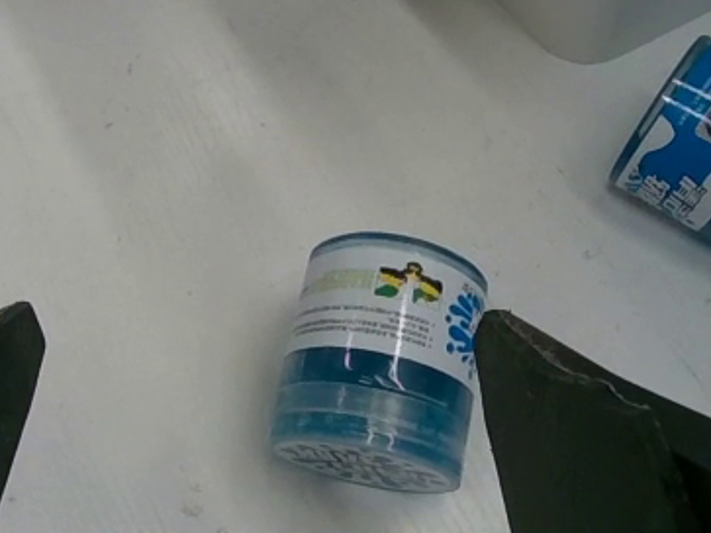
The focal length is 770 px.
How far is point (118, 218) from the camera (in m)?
0.336
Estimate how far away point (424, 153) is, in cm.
33.9
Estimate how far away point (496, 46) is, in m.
0.363
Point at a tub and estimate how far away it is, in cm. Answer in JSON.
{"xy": [382, 359], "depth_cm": 23.2}
